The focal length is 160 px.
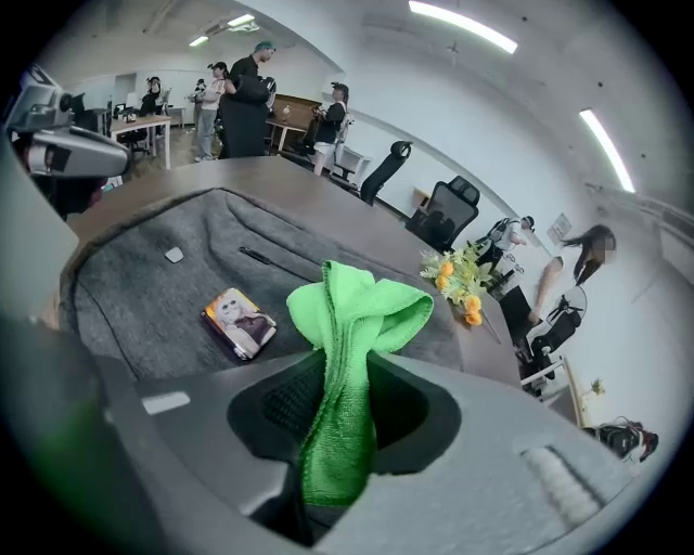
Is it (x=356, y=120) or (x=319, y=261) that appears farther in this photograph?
(x=356, y=120)

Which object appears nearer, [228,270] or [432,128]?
[228,270]

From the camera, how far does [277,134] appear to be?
2961mm

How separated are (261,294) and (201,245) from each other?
0.118 m

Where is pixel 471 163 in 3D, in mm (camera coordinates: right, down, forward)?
(2109, -1862, 2102)

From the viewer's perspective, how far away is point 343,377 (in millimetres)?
80

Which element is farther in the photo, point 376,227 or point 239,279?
point 376,227

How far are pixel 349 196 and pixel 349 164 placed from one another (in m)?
3.083

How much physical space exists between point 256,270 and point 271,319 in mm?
59

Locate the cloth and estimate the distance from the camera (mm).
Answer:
(354,324), 96 mm

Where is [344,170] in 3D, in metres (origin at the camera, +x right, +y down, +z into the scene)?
(-0.037, -1.076, 1.584)

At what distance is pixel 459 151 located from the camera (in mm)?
2094

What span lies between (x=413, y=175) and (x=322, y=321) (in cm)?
342.4

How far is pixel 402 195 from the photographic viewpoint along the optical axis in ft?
9.816

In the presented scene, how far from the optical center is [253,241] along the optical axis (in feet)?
0.649

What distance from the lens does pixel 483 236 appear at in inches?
104.31

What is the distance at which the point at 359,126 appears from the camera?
8.394 ft

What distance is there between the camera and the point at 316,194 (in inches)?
19.00
